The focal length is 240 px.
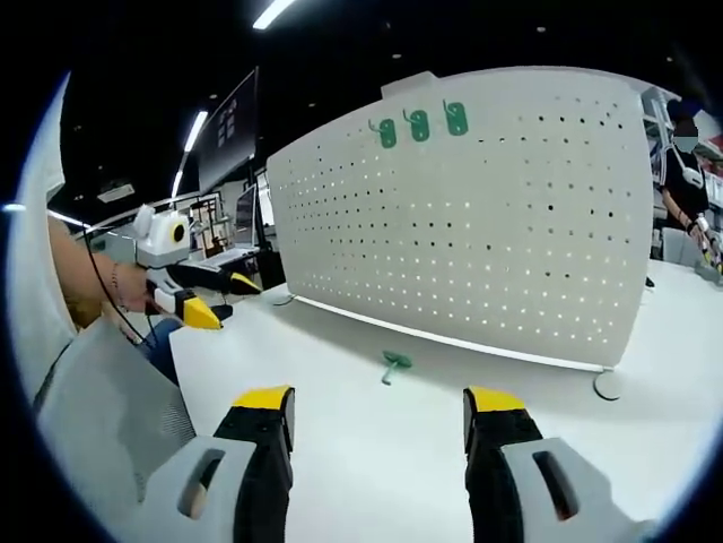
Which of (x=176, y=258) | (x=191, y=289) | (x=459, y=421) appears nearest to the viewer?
(x=459, y=421)

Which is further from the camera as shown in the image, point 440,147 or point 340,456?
point 440,147

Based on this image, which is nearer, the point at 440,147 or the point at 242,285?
the point at 440,147

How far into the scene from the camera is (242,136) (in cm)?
60.3

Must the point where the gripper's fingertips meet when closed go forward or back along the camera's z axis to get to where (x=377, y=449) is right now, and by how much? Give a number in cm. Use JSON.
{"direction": "forward", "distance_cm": 6.3}

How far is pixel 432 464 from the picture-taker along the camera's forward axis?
166mm

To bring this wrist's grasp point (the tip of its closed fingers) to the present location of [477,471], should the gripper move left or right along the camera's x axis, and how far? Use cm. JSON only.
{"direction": "right", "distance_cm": 2.4}

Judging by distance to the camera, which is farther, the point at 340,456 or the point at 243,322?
the point at 243,322

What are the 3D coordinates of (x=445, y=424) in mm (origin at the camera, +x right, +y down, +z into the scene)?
(74, 154, 209)

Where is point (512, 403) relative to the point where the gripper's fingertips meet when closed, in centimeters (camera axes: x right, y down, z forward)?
(4.4, -0.5, -5.2)

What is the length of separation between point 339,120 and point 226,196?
5227 millimetres

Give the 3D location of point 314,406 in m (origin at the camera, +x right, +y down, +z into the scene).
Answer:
(-0.074, 0.156, 0.254)

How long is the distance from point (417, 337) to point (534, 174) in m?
0.294

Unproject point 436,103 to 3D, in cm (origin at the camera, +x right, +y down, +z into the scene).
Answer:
(7.8, -22.2, 23.8)

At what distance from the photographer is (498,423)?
0.064 metres

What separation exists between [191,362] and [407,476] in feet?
1.385

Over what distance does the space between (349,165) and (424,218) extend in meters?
0.156

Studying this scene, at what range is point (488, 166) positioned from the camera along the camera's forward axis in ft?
0.768

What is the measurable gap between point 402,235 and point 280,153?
36.1cm

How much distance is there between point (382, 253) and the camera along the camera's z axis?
1.231ft

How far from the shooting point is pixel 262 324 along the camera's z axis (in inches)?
19.00

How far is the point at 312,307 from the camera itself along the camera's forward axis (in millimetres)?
543

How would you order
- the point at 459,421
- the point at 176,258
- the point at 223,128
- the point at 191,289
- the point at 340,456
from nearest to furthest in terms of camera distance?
the point at 340,456 < the point at 459,421 < the point at 176,258 < the point at 191,289 < the point at 223,128

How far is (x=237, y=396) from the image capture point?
0.266 meters

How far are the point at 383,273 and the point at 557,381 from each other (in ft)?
1.017

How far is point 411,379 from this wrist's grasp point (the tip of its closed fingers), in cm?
17.9

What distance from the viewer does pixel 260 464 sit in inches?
1.84
